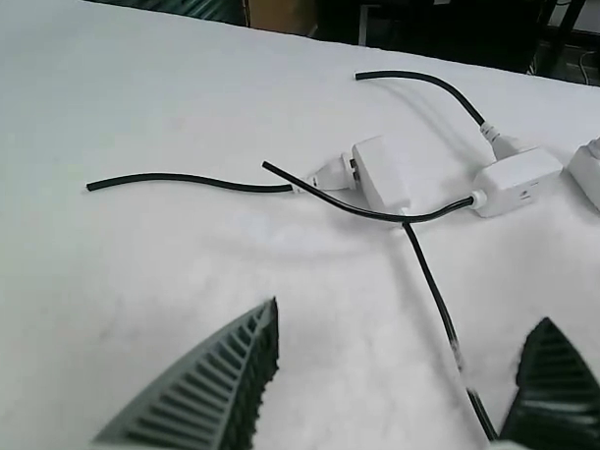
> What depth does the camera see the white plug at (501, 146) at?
about 25.1 centimetres
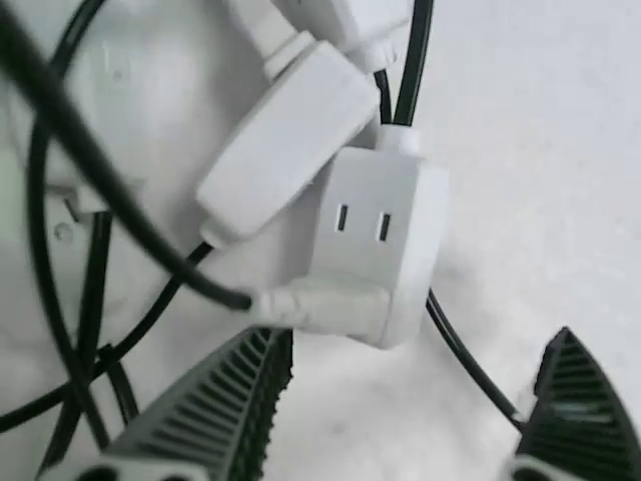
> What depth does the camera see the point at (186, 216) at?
about 15.1 centimetres
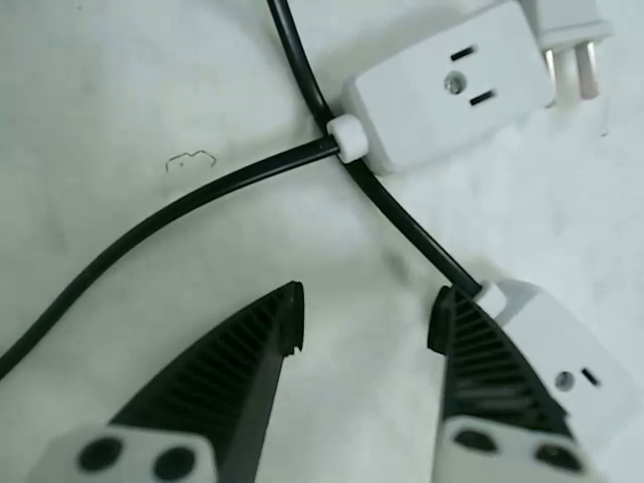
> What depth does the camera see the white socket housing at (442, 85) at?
about 11.6 centimetres
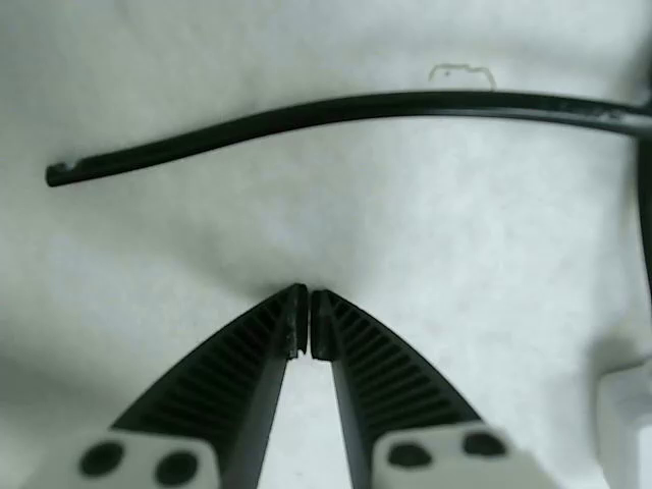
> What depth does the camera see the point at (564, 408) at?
about 13.5 centimetres
